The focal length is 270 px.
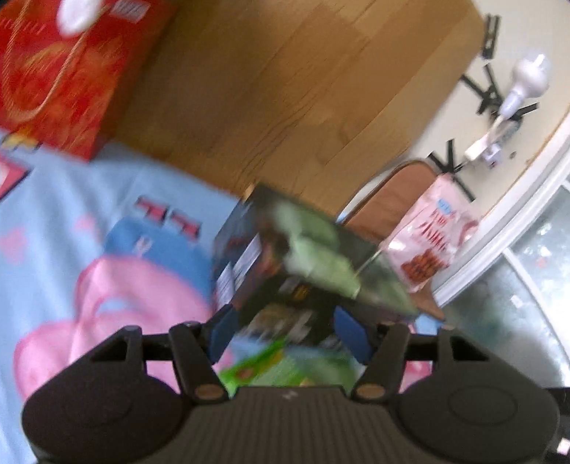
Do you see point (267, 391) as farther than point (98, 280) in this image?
No

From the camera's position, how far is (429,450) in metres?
0.035

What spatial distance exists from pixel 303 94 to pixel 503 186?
0.597m

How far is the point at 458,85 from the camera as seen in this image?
1.220ft

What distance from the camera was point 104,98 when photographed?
205 mm

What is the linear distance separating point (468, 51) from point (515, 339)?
63.8 centimetres

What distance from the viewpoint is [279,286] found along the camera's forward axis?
0.180 metres

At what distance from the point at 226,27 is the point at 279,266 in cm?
30.8

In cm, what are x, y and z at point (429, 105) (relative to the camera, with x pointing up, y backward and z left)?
(21.7, -38.0, -24.2)

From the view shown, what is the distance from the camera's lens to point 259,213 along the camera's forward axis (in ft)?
0.721

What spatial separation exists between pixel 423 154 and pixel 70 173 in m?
0.556

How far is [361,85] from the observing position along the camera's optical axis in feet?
1.136

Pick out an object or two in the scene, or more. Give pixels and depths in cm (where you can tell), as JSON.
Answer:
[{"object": "white appliance", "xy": [521, 82]}, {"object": "brown cardboard box", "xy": [386, 200], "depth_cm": 50.4}, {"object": "dark snack box", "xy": [294, 266], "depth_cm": 18.6}, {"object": "light-blue cloth", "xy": [44, 233]}, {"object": "big red box", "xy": [63, 67]}, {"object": "green packet", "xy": [276, 369], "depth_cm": 19.8}]

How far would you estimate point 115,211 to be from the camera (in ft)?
0.734

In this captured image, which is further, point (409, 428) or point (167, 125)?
point (167, 125)

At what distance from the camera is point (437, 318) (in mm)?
540

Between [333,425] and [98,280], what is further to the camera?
[98,280]

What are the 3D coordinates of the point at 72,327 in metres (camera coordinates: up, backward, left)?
(-0.059, -0.129, 0.138)
